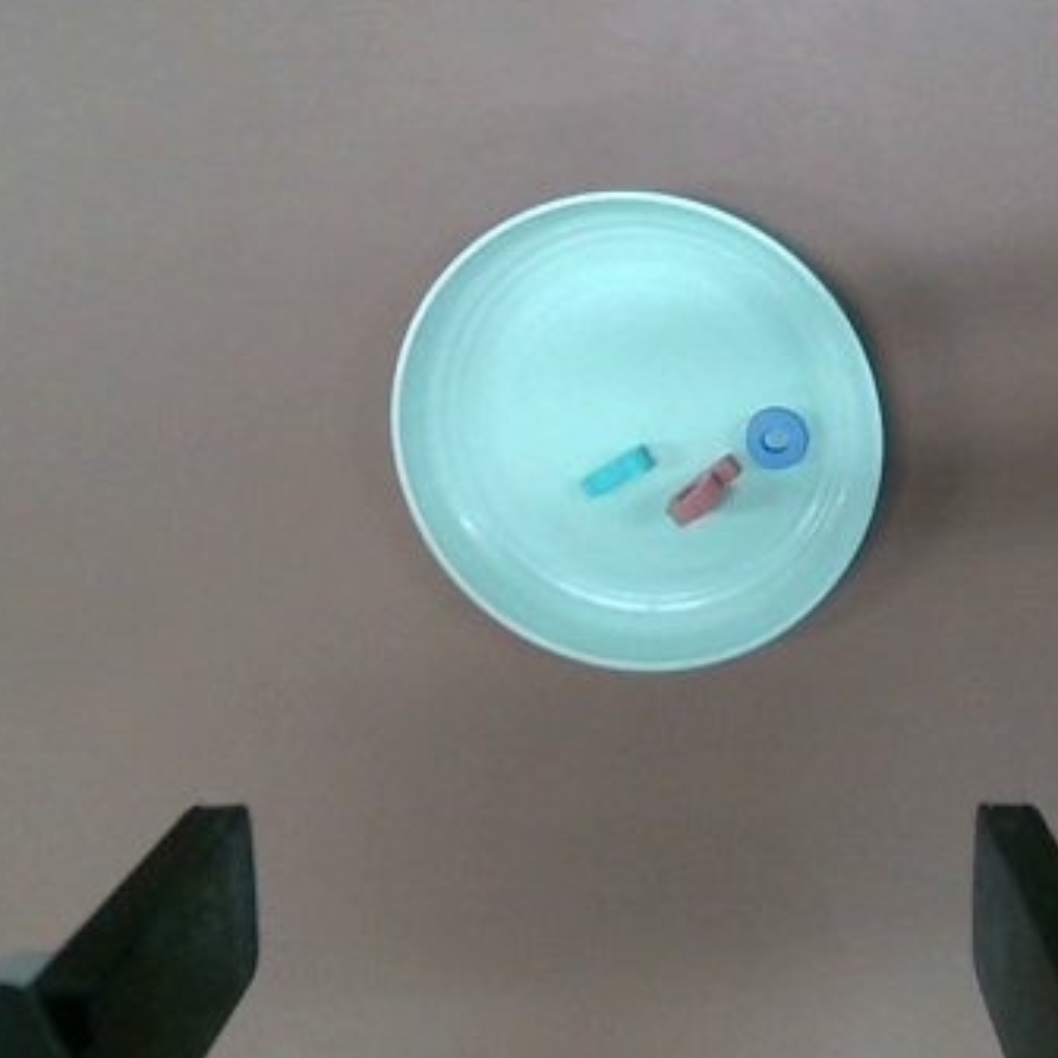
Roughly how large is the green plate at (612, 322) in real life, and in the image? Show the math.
Physical span ≈ 19.5 cm
Opposite edges: (395, 431), (883, 431)
Span in pixels = 883 - 395 = 488 px
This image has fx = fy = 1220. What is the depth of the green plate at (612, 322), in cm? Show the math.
Distance from the camera = focal length * physical span / span in pixels = 1220 * 19.5 / 488 = 48.8 cm
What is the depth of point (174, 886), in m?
0.13
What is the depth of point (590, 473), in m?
0.51
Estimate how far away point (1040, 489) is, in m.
0.49
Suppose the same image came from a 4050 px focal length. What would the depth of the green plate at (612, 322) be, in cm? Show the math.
Distance from the camera = focal length * physical span / span in pixels = 4050 * 19.5 / 488 = 161.8 cm
